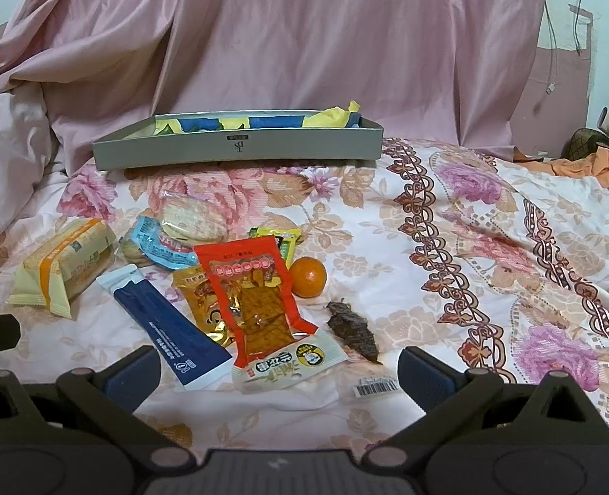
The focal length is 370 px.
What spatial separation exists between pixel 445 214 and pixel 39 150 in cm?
57.7

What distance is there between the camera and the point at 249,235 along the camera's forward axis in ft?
1.32

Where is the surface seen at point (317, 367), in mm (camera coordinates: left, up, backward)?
(-9, -82, -244)

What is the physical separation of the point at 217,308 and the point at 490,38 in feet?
2.31

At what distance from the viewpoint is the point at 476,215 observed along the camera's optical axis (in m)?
0.41

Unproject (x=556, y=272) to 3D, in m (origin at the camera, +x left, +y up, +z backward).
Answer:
(-0.286, -0.025, -0.348)

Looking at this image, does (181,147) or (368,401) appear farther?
(181,147)

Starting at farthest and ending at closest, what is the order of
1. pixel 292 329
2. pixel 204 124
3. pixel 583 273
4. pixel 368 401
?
pixel 204 124
pixel 583 273
pixel 292 329
pixel 368 401

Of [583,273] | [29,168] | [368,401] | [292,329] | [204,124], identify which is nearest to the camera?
[368,401]

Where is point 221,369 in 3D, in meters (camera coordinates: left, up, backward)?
(0.058, -0.086, -0.247)

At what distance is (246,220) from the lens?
41.7cm

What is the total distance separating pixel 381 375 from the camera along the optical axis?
0.775 feet

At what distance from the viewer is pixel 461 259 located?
1.212 ft

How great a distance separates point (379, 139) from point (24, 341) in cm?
40.9

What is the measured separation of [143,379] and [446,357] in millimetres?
216

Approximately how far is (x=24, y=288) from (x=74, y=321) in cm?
6.4

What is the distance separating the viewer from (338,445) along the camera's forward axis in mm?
195

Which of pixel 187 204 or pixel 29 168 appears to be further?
pixel 29 168

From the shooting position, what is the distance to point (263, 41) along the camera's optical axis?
60.7 centimetres

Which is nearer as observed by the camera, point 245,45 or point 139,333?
point 139,333

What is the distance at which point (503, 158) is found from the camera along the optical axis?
1.999ft

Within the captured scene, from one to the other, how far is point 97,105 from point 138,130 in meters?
0.09

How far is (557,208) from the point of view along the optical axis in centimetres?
46.3
